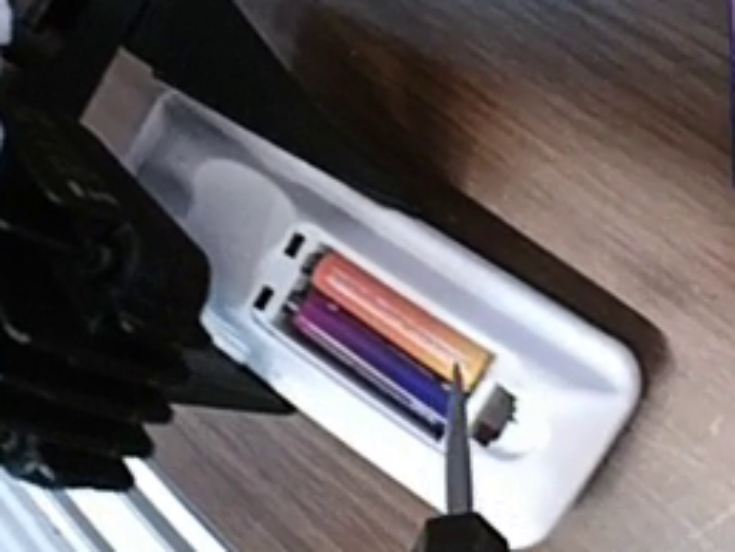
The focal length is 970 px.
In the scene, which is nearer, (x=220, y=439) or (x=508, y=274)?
(x=508, y=274)

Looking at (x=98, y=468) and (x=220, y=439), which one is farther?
(x=220, y=439)

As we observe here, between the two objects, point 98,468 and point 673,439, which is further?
point 673,439

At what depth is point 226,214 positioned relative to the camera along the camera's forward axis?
0.690ft

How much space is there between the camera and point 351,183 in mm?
200

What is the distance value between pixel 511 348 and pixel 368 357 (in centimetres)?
3.1

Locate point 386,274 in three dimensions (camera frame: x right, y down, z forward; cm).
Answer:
(0.4, 0.0, 20.1)

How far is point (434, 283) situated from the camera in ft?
0.653

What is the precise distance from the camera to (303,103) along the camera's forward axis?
0.604ft

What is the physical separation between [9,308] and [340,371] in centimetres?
11.6

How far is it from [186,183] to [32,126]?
0.093 meters

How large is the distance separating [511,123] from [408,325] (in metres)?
0.049

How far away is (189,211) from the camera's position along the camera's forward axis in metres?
0.211

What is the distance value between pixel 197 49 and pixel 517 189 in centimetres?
7.7

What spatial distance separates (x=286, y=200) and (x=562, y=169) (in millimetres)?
59

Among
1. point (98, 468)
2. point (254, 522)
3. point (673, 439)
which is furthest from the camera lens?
point (254, 522)

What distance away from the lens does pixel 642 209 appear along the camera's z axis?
191 mm

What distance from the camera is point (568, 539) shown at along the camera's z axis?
0.691 ft

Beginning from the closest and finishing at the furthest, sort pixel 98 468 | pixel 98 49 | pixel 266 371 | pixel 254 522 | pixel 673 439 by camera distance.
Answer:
1. pixel 98 468
2. pixel 98 49
3. pixel 673 439
4. pixel 266 371
5. pixel 254 522

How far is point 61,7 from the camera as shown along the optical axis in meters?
0.163

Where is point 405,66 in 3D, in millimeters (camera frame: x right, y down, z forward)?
(9, -48, 220)

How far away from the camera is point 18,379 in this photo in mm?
93

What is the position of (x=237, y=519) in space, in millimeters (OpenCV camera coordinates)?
(-37, 70, 270)
